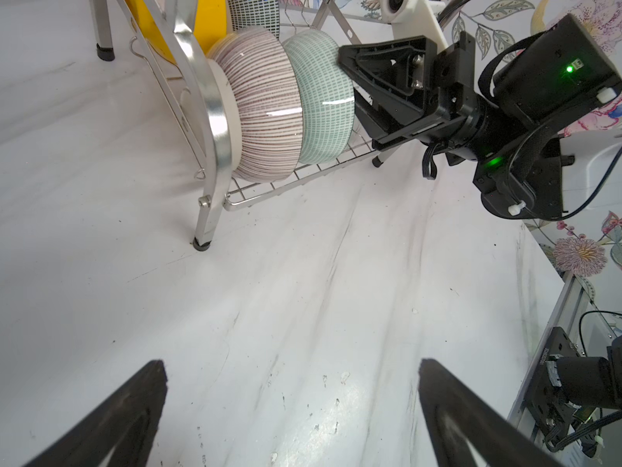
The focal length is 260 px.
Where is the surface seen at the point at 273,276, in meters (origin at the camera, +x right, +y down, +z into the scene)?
(-0.042, 0.043, 0.281)

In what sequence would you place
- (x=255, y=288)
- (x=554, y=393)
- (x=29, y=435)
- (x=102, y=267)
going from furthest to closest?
(x=554, y=393) → (x=255, y=288) → (x=102, y=267) → (x=29, y=435)

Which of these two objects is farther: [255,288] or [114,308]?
[255,288]

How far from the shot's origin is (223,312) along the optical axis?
0.243 metres

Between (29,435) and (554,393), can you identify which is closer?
(29,435)

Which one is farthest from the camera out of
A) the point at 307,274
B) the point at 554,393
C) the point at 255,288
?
the point at 554,393

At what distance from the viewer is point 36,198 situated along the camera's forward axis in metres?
0.199

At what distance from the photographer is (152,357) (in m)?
0.204

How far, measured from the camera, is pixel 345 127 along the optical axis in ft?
0.737

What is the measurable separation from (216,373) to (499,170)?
32.2cm

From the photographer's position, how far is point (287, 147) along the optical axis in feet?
0.623

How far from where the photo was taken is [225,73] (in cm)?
16.8

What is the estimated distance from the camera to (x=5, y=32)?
228 mm

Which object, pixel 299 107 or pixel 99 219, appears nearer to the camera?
pixel 299 107

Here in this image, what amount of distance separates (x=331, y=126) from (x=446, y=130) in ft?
0.377

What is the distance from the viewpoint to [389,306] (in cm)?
34.6

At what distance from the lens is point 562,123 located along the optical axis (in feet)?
0.790

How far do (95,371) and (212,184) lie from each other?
0.158m

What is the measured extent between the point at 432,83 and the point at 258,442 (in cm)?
31.8

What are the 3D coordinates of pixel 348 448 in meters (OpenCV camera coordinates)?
(0.035, 0.191, 0.258)

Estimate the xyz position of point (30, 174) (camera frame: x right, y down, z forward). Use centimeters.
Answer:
(-23.7, -4.7, 20.3)

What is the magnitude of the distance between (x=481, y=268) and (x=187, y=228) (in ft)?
1.570

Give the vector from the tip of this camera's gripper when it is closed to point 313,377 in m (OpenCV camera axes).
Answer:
(0.009, 0.085, 0.169)

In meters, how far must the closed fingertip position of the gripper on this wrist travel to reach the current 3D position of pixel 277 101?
0.154

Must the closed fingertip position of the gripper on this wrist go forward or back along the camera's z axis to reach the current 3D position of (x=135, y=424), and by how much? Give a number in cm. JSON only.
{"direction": "back", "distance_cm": 1.9}

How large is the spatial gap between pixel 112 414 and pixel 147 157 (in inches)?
9.93

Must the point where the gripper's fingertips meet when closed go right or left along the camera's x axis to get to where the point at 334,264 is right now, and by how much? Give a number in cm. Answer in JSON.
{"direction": "right", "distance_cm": 3.5}
